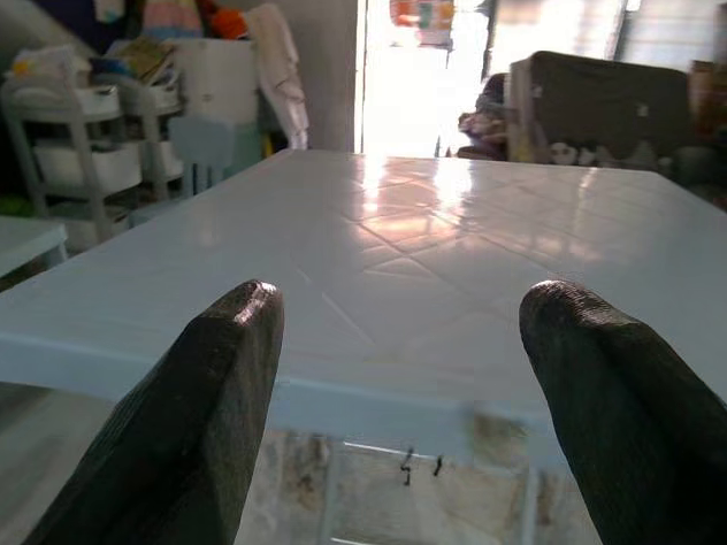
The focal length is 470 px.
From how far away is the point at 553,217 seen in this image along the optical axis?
0.597 meters

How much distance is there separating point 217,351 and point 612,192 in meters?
0.875

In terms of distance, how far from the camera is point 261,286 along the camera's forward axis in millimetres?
98

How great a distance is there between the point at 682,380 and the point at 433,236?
1.498 feet

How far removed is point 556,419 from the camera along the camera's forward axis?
89mm

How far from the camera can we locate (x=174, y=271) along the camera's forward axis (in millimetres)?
412

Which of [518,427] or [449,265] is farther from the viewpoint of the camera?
[449,265]

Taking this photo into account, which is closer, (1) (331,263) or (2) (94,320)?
(2) (94,320)

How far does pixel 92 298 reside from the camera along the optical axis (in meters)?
0.367

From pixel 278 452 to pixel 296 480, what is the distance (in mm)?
94

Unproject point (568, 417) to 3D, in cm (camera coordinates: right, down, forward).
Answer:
(3.6, 2.6, 8.3)

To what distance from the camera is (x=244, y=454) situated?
0.075 m

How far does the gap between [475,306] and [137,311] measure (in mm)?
259

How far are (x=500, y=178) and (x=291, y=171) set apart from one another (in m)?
0.368

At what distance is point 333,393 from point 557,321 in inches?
8.06

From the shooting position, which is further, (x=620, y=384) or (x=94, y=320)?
(x=94, y=320)

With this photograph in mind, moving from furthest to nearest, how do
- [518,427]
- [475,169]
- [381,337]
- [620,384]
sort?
[475,169], [381,337], [518,427], [620,384]

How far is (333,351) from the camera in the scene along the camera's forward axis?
1.003ft

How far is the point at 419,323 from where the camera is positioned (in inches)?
13.41

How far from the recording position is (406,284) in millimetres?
403

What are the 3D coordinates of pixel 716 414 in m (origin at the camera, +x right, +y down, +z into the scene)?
(0.045, 0.018, 0.061)

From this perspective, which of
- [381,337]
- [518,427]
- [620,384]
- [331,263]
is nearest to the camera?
[620,384]

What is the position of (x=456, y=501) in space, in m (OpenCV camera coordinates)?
(0.200, 0.497, 1.017)
